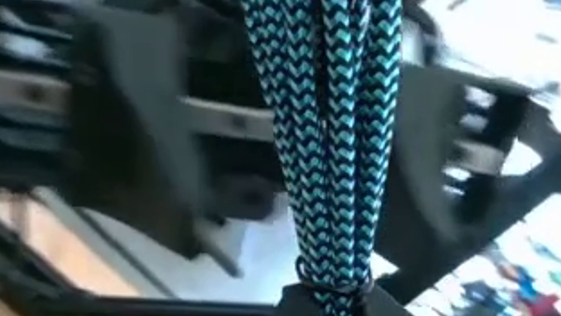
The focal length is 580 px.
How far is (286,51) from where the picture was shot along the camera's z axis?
0.277 feet

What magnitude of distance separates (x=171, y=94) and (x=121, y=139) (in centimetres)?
2.2

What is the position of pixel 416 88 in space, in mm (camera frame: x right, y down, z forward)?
(41, -20, 177)

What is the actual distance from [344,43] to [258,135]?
108mm

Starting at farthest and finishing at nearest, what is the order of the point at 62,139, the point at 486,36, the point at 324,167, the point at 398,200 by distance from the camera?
1. the point at 486,36
2. the point at 62,139
3. the point at 398,200
4. the point at 324,167

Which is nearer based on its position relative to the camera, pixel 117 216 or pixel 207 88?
pixel 117 216

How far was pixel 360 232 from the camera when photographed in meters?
0.091

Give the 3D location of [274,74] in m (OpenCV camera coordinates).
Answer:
(-0.001, -0.012, 0.086)

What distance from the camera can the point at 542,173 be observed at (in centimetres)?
52.5

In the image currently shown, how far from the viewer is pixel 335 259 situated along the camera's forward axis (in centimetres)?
9.0

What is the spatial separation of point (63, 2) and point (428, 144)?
10.9 centimetres

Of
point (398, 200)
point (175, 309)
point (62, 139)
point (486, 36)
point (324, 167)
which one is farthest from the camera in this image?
point (486, 36)

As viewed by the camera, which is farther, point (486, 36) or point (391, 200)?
point (486, 36)

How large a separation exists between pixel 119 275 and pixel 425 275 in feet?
1.351

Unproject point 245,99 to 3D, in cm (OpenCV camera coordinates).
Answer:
(-1.1, -1.9, 19.1)

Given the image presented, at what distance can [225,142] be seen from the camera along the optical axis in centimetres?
19.5

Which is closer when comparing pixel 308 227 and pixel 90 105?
pixel 308 227

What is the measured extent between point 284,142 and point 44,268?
592 mm

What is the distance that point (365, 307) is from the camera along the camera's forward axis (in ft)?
0.298

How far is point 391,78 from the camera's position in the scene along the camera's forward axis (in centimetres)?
8.9

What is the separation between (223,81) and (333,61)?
0.363ft

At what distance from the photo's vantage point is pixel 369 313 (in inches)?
3.49

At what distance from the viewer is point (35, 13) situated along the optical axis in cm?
16.9
